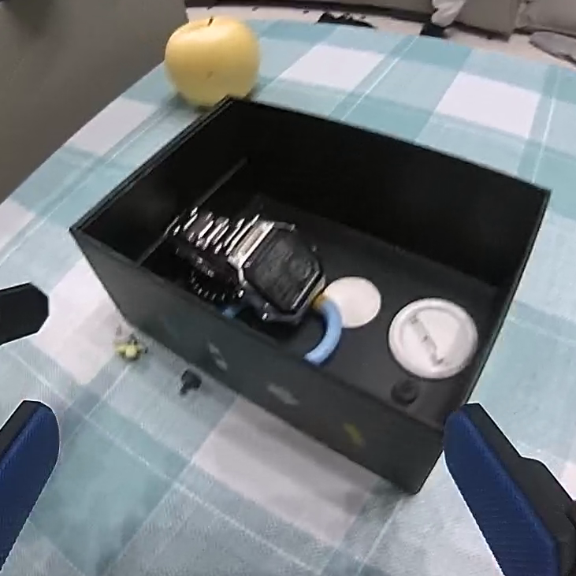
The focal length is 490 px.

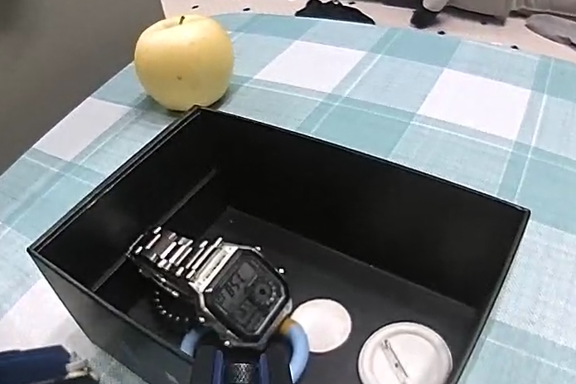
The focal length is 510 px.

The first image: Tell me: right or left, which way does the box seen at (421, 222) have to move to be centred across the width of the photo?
left

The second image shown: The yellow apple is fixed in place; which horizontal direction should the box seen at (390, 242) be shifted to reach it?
left

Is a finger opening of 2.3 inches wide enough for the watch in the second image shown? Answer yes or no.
yes

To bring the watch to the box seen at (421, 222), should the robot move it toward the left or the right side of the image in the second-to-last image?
right

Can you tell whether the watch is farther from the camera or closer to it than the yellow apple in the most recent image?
closer

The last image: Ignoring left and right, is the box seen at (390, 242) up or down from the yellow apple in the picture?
down

